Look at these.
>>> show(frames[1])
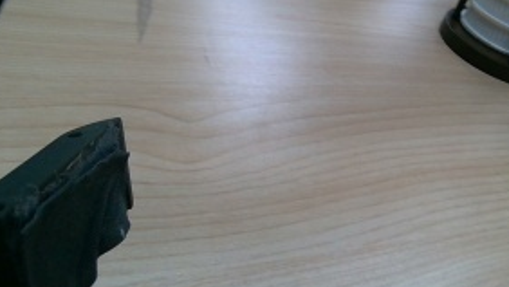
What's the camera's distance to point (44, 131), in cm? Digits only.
16.5
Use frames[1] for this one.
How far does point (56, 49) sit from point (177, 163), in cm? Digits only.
9.8
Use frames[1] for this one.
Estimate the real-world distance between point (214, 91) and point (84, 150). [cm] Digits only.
13.0
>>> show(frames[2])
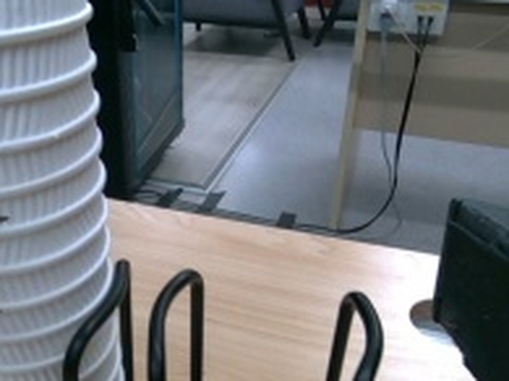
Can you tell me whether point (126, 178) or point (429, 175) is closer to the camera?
point (126, 178)
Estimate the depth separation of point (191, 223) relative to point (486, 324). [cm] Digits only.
43.1
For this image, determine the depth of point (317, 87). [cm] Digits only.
288.4
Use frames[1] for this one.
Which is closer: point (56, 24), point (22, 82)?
point (22, 82)
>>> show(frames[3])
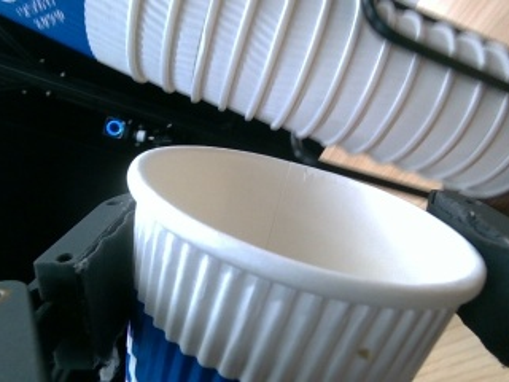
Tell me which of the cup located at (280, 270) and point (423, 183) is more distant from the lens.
point (423, 183)
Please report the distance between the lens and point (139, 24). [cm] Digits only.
14.9
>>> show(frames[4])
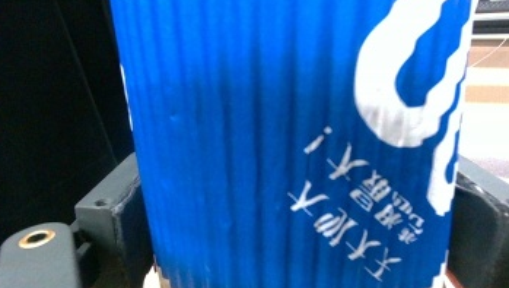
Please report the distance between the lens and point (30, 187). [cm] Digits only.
96.5
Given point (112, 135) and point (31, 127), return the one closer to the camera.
point (31, 127)
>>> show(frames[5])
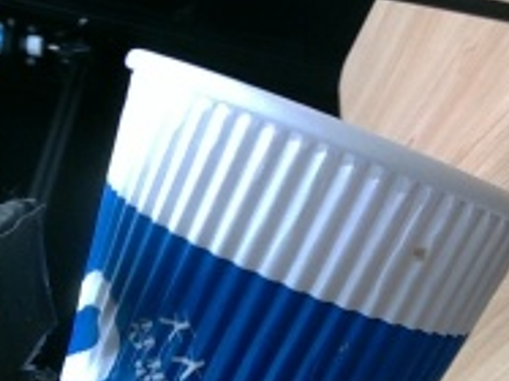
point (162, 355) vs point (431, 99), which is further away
point (431, 99)
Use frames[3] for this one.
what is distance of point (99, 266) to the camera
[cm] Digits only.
6.7
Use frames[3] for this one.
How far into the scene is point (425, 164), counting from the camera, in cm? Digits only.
18.2
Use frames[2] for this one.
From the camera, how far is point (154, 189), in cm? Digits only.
189.2
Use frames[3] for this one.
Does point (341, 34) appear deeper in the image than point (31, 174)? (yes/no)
No.
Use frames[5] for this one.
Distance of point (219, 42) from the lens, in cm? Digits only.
138.2
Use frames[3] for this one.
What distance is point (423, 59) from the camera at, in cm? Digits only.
15.5
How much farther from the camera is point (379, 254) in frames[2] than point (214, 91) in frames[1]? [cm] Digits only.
29.2
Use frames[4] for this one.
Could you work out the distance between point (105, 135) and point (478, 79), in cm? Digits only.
143.8
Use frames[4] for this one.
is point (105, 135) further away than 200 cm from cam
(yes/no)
No.
